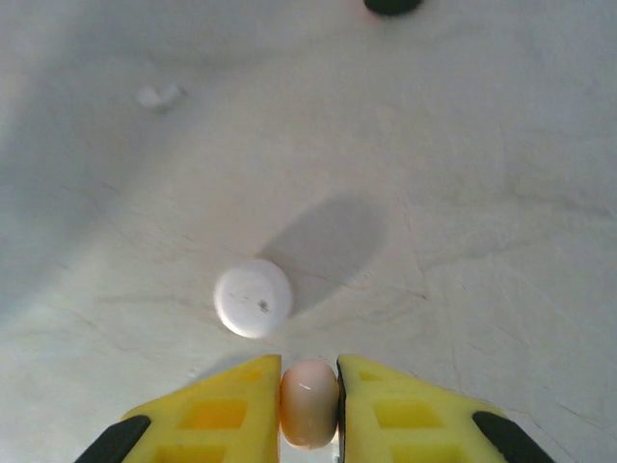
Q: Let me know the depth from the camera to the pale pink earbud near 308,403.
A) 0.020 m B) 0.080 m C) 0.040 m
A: B)
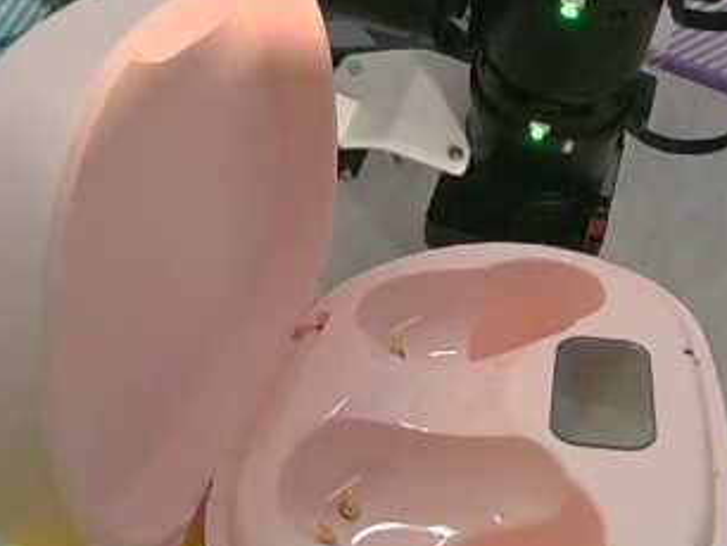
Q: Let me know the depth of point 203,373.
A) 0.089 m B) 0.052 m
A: A)
